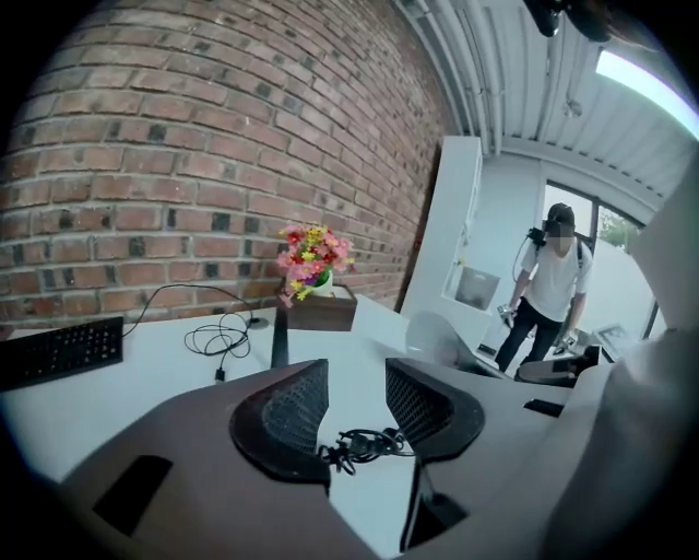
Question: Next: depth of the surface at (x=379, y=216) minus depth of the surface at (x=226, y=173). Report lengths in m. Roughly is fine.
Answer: 0.47

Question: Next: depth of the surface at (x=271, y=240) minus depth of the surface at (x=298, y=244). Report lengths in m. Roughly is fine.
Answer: 0.09

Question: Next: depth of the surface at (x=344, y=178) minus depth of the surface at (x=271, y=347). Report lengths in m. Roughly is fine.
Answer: 0.22

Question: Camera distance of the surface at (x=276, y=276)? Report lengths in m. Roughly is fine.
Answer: 0.47

